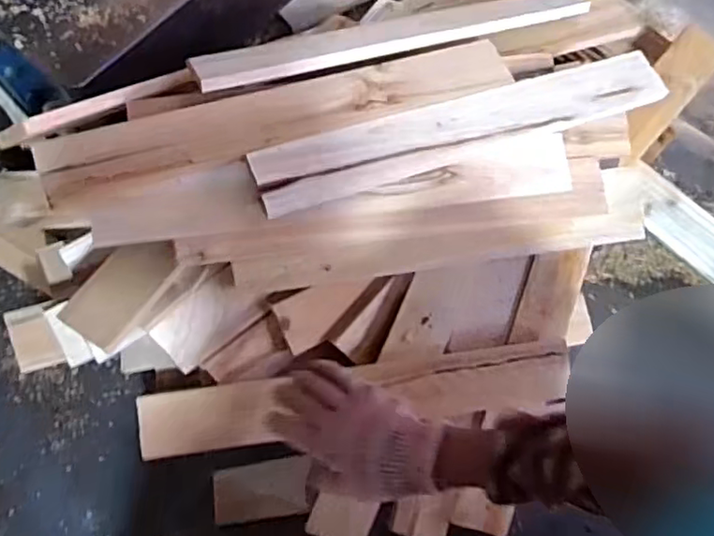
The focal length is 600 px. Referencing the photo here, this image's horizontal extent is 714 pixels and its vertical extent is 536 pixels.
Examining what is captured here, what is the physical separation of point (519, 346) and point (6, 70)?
2.250 ft

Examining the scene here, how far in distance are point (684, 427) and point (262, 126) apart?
2.200 ft

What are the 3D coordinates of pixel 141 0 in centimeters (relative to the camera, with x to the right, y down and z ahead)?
(-23.8, -29.6, 66.5)

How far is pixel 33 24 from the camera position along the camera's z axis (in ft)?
2.131

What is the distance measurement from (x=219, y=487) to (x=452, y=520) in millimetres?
277

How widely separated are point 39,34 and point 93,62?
0.066 meters

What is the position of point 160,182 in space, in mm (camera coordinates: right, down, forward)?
(-185, -81, 566)

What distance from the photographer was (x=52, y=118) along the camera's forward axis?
571mm

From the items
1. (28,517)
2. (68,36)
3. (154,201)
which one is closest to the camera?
(154,201)

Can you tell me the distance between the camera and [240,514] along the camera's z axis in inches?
28.23

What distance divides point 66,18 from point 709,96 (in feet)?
2.917

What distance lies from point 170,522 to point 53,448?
0.189m

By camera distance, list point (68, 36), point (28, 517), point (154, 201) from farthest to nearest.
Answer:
point (28, 517), point (68, 36), point (154, 201)

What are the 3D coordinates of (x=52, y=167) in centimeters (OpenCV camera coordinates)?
(-27.9, -9.2, 55.0)

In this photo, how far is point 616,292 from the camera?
82.2 centimetres

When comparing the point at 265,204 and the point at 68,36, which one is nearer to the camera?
the point at 265,204

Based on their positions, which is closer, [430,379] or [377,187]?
[377,187]

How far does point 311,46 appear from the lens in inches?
27.55

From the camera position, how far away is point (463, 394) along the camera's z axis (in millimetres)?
691

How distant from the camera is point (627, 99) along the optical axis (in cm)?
70.0

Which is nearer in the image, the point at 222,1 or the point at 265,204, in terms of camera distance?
the point at 265,204

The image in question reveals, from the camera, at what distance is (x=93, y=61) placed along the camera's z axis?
25.30 inches

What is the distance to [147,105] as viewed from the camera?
622mm
